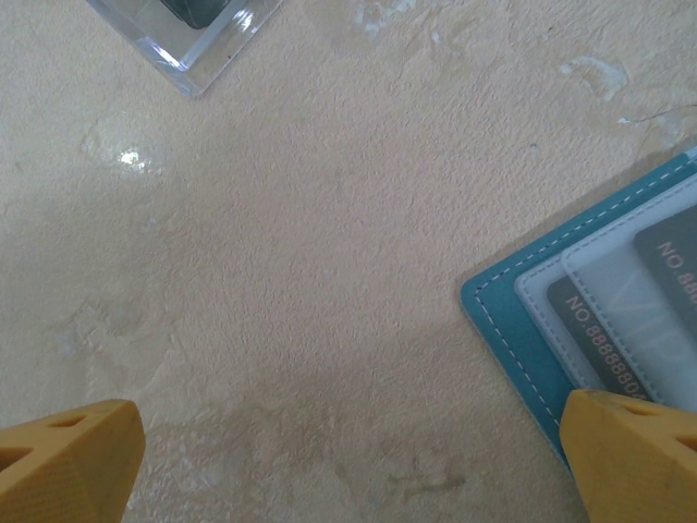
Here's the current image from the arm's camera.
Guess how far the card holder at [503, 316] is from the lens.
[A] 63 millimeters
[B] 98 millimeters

[B]

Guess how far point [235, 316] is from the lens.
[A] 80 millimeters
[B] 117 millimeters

[B]

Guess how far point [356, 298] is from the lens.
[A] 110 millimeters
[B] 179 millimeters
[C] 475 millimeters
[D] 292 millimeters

[A]

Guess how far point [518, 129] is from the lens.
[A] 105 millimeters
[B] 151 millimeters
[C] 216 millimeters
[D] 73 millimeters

[A]

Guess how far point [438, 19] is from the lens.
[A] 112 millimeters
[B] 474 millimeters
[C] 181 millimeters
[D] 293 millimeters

[A]

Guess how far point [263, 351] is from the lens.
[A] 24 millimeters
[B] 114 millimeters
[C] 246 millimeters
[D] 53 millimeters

[B]

